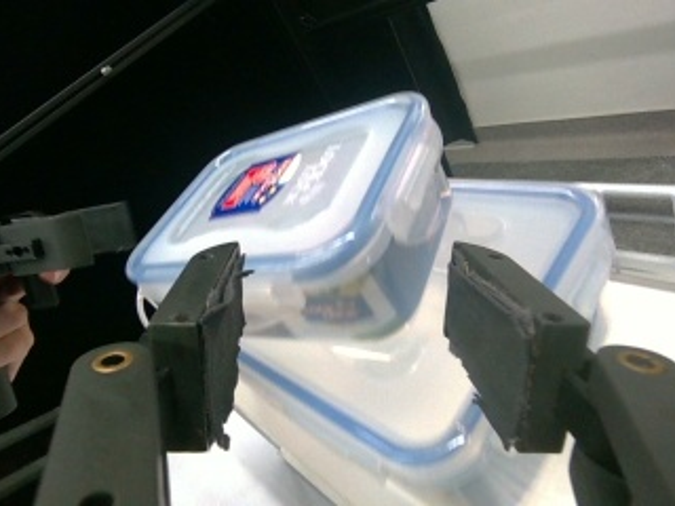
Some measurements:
For my depth test, please say which of the surface at <452, 22> and the surface at <296, 178> is the farther object. Use a full sentence. Answer: In this photo, of the surface at <452, 22> and the surface at <296, 178>, the more distant one is the surface at <452, 22>.
For my depth test, please say which of the surface at <635, 127> and the surface at <70, 30> is the farther object. Use a full sentence. Answer: In this photo, of the surface at <635, 127> and the surface at <70, 30>, the more distant one is the surface at <635, 127>.
For my depth test, please say which of the surface at <469, 454> and the surface at <144, 410> is the farther object. Use a full sentence. Answer: In this photo, of the surface at <469, 454> and the surface at <144, 410>, the more distant one is the surface at <469, 454>.
Guess how far the surface at <283, 298> is from the lens. Use a full sentence. Answer: The camera sees the surface at <283, 298> at a depth of 0.143m.
How distant is the surface at <70, 30> from the surface at <144, 410>? Tell me briefly. Answer: Straight-line distance, the surface at <144, 410> to the surface at <70, 30>: 1.200m.
